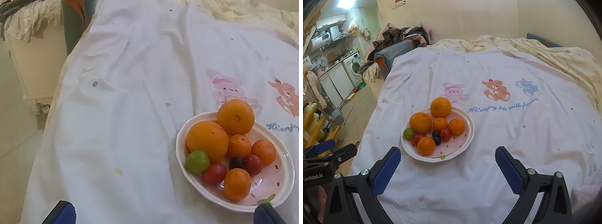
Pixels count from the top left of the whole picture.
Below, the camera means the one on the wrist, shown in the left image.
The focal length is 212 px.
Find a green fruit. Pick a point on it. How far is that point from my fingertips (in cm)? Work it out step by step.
Where the fingertips would meet: pixel (163, 198), depth ≈ 13.1 cm
Green fruit: pixel (196, 161), depth ≈ 27.3 cm
Forward = object depth − fingertip depth = 27.3 − 13.1 = 14.2 cm
Right of the fingertips ≈ 4.4 cm
Down from the fingertips ≈ -1.1 cm
Total distance = √(forward² + right² + down²) = √(14.2² + 4.4² + (-1.1)²) = 14.9 cm
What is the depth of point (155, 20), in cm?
62.9
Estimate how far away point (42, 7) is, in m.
0.54
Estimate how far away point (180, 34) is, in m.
0.54
